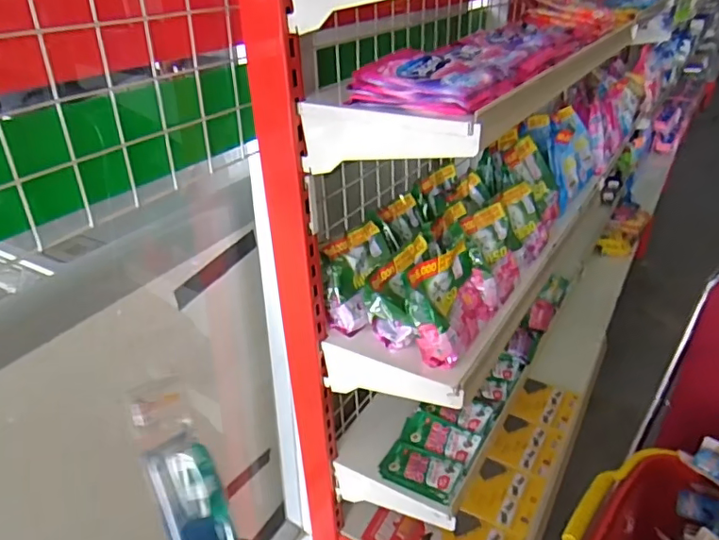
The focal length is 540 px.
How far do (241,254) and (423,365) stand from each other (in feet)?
1.165

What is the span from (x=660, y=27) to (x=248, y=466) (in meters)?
2.124

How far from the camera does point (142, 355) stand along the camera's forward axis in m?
0.852

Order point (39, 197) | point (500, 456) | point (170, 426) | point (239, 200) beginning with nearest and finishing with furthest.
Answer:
point (170, 426), point (39, 197), point (239, 200), point (500, 456)

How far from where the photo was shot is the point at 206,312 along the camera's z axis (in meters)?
0.901

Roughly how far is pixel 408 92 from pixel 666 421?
21.37 inches

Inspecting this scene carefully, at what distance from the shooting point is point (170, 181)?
633 millimetres

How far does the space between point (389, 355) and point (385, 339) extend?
0.078 feet

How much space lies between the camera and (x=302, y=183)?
693 millimetres

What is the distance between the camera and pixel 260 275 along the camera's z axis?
935 mm

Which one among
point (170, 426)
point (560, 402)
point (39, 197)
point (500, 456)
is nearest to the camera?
point (170, 426)

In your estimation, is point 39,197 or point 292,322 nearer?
point 39,197

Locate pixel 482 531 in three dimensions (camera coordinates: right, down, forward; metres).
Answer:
(0.231, 0.490, 1.021)

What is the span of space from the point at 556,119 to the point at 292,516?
113.3cm

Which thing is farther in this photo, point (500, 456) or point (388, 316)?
point (500, 456)

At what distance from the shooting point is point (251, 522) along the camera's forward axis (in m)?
1.122

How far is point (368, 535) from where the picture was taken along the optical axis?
3.357 ft

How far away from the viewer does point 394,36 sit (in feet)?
2.825

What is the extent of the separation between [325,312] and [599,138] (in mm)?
967

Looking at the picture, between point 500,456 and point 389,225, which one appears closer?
point 389,225

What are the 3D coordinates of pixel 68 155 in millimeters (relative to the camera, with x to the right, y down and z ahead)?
(-276, -109, 516)

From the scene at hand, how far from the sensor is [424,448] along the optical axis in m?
0.951

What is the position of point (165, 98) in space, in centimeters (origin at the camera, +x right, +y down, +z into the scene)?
(-25.8, -22.7, 72.2)
